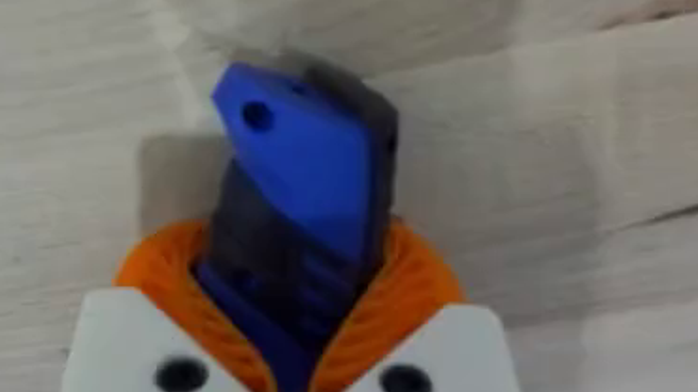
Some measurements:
**Question:** Find the distance between the spot at pixel <538, 289> and the camera. Use centimeters.
**Answer:** From the viewpoint of this photo, the spot at pixel <538, 289> is 21.3 cm away.

**Question:** camera to the spot at pixel <8, 61> distance pls
Use centimeters.
**Answer:** The spot at pixel <8, 61> is at a depth of 16.1 cm.

**Question:** What's the z-distance of the spot at pixel <14, 130> from the camera, in centimeters?
**Answer:** The camera sees the spot at pixel <14, 130> at a depth of 16.9 cm.

**Question:** Estimate depth: the spot at pixel <334, 296>. Use centimeters.
**Answer:** Along the camera's viewing axis, the spot at pixel <334, 296> is 16.5 cm out.

**Question:** So how far away from us is the spot at pixel <589, 283> in this picture, in centimeters?
**Answer:** The depth of the spot at pixel <589, 283> is 21.4 cm.

**Question:** How far away does the spot at pixel <619, 108> sit from the point where this was shot, in centimeters?
**Answer:** The spot at pixel <619, 108> sits 18.8 cm from the camera.

